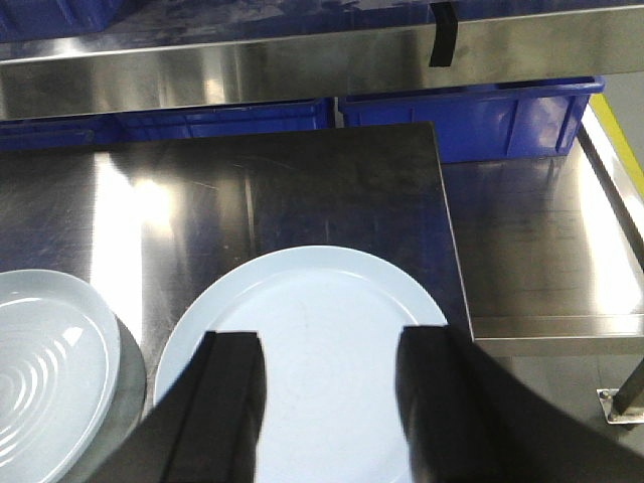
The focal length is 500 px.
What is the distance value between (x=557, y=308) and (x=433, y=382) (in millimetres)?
787

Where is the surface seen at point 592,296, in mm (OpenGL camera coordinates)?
(423, -112, -797)

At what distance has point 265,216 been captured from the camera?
0.42 m

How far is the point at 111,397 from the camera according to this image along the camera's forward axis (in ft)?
1.03

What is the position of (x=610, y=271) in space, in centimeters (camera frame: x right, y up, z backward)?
(46.8, -7.5, -82.7)

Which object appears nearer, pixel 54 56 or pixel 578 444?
pixel 578 444

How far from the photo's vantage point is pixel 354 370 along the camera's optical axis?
314 mm

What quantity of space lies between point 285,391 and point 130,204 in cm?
23.7

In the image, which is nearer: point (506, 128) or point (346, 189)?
point (346, 189)

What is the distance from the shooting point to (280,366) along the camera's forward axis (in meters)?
0.32

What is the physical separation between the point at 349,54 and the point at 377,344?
0.789 feet

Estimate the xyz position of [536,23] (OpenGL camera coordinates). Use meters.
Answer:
(0.166, 0.158, -0.395)

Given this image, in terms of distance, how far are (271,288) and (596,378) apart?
0.98 meters

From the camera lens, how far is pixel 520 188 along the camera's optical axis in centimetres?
98.4

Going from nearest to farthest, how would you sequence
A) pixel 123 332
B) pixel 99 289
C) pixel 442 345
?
pixel 442 345
pixel 123 332
pixel 99 289

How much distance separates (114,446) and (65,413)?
0.04 m

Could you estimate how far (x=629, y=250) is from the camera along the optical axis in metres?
0.85

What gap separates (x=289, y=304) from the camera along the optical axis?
1.153 ft

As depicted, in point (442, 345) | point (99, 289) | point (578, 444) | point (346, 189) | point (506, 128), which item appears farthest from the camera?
point (506, 128)

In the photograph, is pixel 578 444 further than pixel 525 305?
No

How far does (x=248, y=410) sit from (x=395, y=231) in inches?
12.36

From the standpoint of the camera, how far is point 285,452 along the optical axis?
28.5 centimetres

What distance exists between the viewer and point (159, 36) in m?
0.44
